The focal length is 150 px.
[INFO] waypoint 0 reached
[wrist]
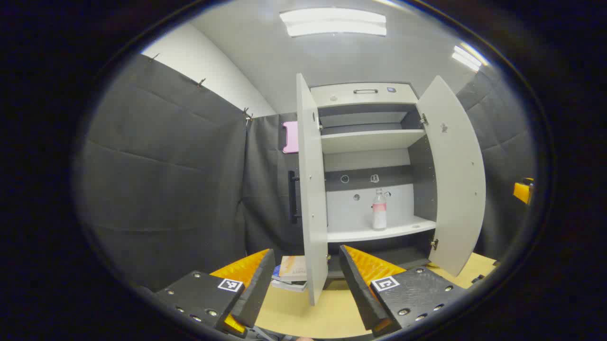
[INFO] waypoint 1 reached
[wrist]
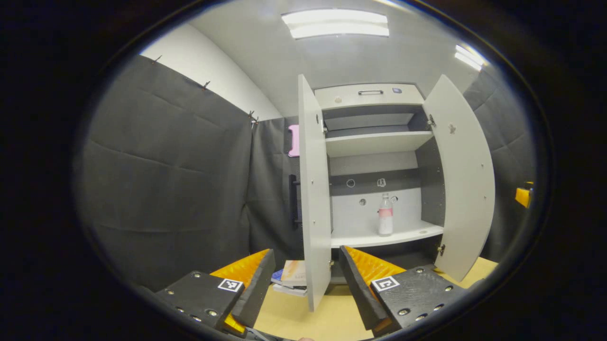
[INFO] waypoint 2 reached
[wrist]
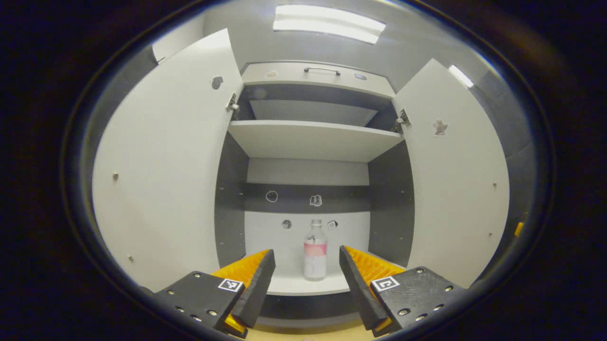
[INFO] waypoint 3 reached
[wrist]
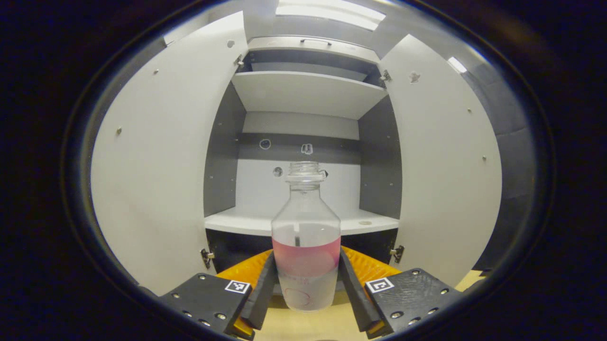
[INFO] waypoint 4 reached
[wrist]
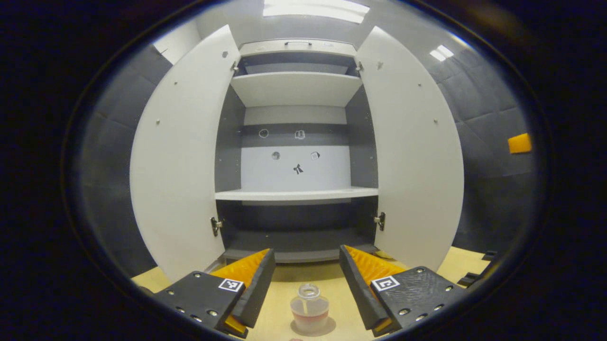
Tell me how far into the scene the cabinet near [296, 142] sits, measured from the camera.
0.694 m.
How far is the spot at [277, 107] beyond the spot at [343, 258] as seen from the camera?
0.569 m.
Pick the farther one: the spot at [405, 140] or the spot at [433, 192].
The spot at [405, 140].
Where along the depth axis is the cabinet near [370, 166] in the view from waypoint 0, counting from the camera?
0.816 m.
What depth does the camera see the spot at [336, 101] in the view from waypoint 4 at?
0.638 m.
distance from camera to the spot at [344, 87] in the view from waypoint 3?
0.416 m.
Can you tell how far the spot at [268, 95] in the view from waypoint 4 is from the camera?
0.577 m.
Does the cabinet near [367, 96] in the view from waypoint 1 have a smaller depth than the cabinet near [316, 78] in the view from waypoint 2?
Nope.
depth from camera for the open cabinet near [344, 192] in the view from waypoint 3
0.620 m.
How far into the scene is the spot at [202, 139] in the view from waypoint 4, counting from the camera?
0.323 m.
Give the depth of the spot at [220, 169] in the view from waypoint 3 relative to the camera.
0.404 m.
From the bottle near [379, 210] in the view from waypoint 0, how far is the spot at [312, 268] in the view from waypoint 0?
0.432 m.
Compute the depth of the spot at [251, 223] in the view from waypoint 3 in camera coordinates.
0.343 m.
